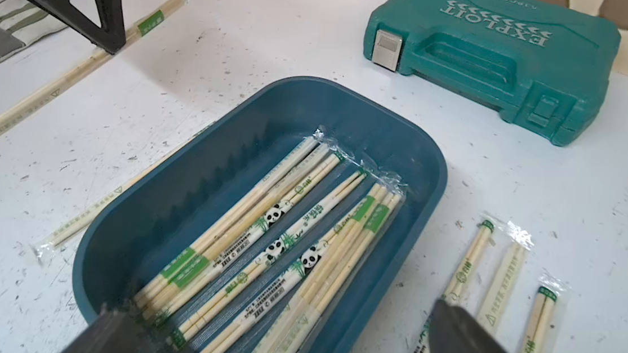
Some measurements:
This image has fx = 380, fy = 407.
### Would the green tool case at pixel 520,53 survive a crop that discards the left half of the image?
Yes

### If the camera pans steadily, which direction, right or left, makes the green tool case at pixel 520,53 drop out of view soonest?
Left

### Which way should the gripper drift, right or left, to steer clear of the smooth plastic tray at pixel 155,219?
Right

